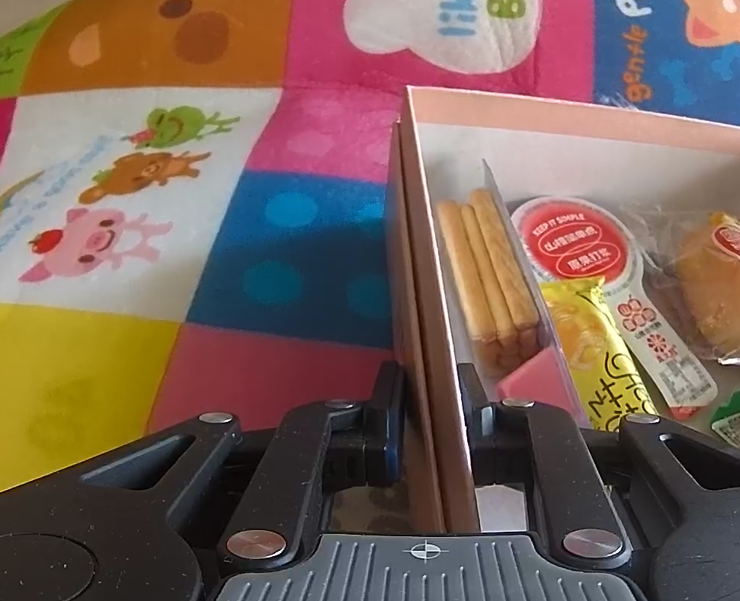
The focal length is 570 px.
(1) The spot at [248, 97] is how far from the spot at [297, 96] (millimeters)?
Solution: approx. 32 mm
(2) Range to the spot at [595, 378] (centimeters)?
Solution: approx. 17.4 cm
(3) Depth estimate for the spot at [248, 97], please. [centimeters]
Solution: approx. 33.3 cm
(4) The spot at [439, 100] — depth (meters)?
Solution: approx. 0.207 m
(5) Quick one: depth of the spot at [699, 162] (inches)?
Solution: approx. 9.0 in
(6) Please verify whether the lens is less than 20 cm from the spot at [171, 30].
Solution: nope
